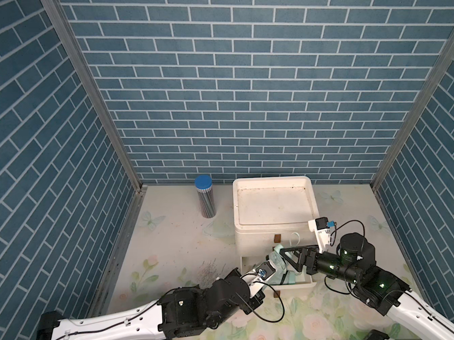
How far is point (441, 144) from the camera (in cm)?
85.6
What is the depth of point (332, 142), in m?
1.09
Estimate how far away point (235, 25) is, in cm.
75.7
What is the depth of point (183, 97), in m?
0.93
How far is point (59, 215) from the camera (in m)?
0.75
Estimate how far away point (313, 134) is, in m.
1.05
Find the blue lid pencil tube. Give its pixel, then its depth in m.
(203, 183), 0.961 m
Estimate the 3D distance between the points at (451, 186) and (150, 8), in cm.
108.4
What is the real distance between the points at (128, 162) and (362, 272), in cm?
104.8
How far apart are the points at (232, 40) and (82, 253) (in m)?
0.86
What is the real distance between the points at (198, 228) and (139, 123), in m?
0.49
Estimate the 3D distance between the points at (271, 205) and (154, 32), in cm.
65.4
